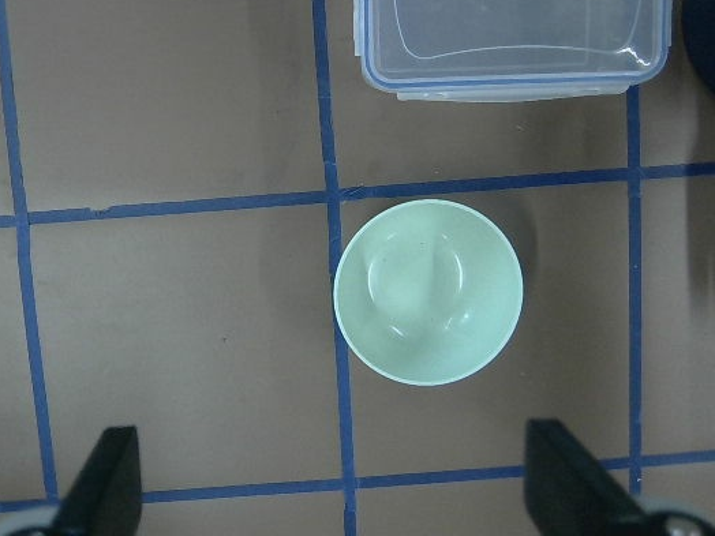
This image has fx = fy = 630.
the green bowl seen at (429, 289) real width: 13.4 cm
